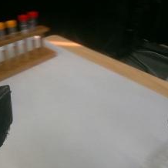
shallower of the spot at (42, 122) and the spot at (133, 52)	the spot at (42, 122)
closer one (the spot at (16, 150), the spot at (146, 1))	the spot at (16, 150)
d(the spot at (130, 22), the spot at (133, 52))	44.7 cm
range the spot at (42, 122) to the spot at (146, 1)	146.9 cm
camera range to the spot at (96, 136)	30.7 cm
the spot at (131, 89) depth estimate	42.3 cm
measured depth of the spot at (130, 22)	161.4 cm
